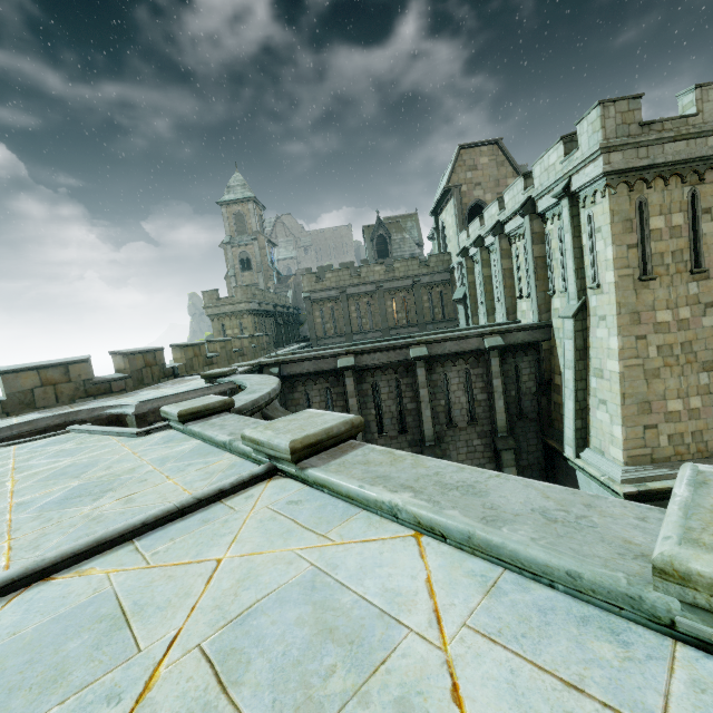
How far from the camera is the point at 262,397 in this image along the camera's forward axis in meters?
7.36

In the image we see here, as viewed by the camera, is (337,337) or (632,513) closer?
(632,513)

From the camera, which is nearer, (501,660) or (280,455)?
(501,660)

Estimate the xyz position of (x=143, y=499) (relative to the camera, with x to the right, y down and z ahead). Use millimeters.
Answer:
(-1989, 1335, 3324)

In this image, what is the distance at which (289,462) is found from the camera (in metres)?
3.29

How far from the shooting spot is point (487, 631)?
1491mm

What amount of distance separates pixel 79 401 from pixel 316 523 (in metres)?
13.0

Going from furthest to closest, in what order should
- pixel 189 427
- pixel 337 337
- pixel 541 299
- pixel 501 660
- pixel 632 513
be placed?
pixel 337 337
pixel 541 299
pixel 189 427
pixel 632 513
pixel 501 660

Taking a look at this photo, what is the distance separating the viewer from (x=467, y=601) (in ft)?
5.44

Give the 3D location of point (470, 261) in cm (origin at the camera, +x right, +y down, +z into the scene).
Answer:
(815, -680, 2544)

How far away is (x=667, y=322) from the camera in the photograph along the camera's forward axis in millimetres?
11414

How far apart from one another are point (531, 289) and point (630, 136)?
20.7 feet

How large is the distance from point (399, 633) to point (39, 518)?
3.51 m

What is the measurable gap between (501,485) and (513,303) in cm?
1879

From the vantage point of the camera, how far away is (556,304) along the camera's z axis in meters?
15.1

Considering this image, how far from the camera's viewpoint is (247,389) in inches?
335

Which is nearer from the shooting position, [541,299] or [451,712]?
[451,712]

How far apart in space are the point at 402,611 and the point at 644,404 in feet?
44.0

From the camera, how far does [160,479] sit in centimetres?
377

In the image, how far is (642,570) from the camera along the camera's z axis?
1.49 metres

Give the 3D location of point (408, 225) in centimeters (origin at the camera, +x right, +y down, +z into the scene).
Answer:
(804, -2031, 5531)

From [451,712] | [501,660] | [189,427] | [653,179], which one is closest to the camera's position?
[451,712]

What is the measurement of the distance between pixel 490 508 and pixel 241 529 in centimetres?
172
